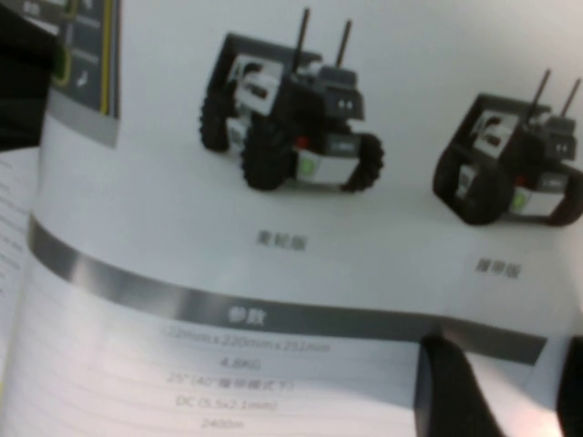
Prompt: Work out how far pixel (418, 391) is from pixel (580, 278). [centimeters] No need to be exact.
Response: Roughly 4 centimetres.

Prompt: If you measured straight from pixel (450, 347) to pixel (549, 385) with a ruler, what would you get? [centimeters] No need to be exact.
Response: Roughly 3 centimetres.

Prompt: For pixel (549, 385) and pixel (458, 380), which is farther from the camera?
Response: Pixel (549, 385).

